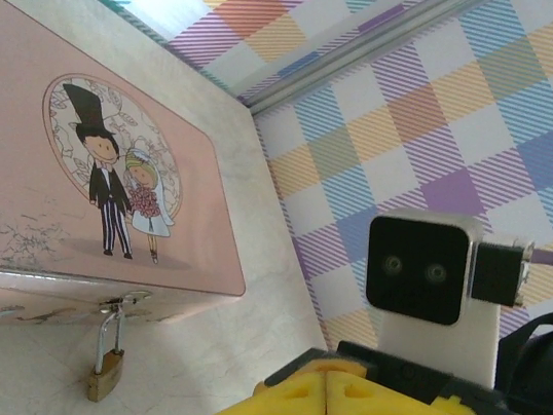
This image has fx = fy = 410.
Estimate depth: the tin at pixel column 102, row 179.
26.0 cm
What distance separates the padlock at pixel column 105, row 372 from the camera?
27.9 cm
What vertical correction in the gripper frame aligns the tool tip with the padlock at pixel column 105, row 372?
13.2 cm down
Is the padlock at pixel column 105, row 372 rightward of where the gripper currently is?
Nope
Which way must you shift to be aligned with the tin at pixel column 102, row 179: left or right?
Left
